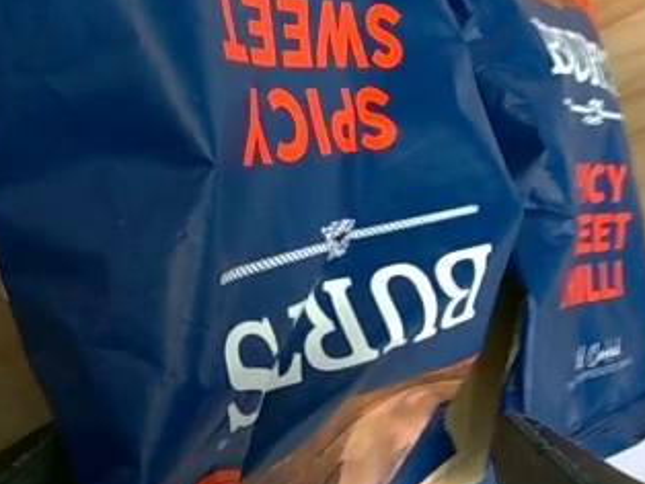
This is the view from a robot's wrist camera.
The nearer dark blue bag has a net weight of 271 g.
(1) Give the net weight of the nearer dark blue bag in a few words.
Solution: 271 g
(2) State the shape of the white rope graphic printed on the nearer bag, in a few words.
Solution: A straight line with a central knot
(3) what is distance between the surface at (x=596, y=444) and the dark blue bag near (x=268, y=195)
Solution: approx. 17.1 cm
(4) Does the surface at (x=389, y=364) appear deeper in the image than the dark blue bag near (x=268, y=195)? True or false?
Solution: true
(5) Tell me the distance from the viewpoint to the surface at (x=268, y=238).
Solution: approx. 13.9 cm
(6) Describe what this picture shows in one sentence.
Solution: Two dark blue snack bags with white and orange-red lettering are seen close up, the nearer one upside down, with a wooden surface partly visible behind them.
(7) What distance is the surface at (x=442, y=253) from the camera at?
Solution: approx. 17.5 cm
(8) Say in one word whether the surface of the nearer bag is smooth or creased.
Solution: Creased
